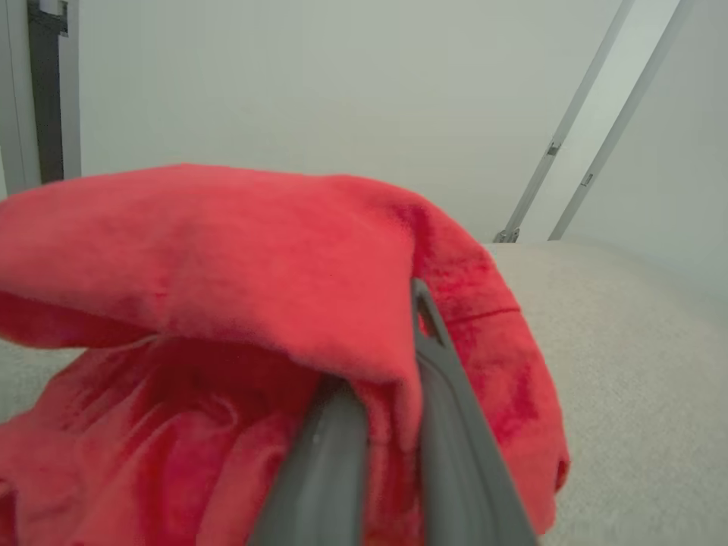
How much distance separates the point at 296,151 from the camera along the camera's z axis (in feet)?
2.018

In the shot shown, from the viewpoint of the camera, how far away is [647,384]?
324 mm

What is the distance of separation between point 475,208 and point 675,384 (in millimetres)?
717

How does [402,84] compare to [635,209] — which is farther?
[635,209]

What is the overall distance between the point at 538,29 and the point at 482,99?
18.4cm

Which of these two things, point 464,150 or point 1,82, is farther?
point 464,150

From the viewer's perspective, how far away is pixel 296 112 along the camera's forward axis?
1.896ft

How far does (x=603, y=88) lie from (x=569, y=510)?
3.284ft

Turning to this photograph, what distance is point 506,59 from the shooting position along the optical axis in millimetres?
740

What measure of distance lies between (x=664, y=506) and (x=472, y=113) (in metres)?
0.750

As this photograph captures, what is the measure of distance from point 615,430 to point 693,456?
0.069 meters

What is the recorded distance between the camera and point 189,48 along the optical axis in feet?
1.507

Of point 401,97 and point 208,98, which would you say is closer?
point 208,98

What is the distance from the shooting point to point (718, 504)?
0.728 feet

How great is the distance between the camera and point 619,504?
0.207 m

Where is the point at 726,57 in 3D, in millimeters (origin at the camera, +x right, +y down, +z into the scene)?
(716, -430, 637)

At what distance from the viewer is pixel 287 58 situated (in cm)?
52.4

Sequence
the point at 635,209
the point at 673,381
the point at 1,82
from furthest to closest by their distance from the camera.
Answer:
the point at 635,209 → the point at 1,82 → the point at 673,381

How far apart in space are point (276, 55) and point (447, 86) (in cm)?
34.3

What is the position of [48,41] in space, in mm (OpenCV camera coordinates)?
(-329, -242, 392)

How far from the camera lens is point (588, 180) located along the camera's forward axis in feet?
2.880

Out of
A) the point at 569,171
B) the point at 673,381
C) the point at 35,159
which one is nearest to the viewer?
the point at 673,381

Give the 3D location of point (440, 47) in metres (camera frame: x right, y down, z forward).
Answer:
(0.134, -0.402, 0.642)
